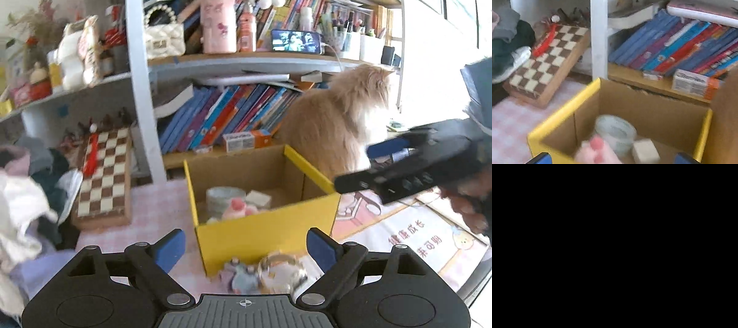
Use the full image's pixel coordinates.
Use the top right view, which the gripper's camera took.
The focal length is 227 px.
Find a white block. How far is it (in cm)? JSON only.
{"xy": [645, 153], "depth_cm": 41.3}
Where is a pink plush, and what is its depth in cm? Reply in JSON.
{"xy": [604, 158], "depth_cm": 35.1}
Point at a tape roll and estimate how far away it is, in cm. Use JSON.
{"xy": [616, 132], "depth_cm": 43.5}
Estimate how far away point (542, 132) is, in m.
0.343
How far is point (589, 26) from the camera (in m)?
0.658
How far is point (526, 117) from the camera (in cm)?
54.2
